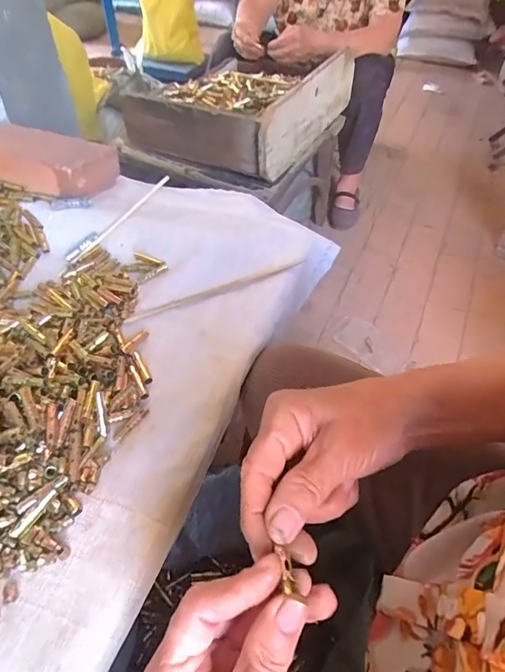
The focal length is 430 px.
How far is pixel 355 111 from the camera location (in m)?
1.23

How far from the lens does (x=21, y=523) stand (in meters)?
0.32

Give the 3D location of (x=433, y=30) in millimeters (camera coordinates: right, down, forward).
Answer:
(910, -1543, 2170)

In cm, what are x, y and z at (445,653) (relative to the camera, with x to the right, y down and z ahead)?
(11.9, 19.7, 26.6)

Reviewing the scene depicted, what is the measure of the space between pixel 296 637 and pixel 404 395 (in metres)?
0.14

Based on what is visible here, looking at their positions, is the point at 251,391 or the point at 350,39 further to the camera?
the point at 350,39

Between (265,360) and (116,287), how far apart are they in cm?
19.2

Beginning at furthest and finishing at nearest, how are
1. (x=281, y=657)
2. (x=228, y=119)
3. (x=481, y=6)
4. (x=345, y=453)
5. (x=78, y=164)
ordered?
(x=481, y=6) → (x=228, y=119) → (x=78, y=164) → (x=345, y=453) → (x=281, y=657)

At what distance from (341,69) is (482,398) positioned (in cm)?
101.8

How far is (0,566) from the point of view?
0.31 m

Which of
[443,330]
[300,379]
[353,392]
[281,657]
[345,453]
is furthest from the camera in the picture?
[443,330]

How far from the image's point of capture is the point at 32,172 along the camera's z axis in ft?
1.94

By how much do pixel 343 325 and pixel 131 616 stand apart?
1028 mm

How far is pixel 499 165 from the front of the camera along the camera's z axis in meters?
1.67

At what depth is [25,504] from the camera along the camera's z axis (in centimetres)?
32.4

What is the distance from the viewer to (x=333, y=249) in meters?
0.56

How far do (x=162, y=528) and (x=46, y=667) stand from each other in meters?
0.11

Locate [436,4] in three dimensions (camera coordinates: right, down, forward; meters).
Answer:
(0.903, -1.632, 2.115)

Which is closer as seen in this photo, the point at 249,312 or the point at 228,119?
the point at 249,312

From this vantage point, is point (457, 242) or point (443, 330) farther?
point (457, 242)

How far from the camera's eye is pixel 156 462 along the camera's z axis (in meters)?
0.36

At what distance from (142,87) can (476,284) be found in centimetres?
120.8

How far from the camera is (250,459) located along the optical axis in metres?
0.24
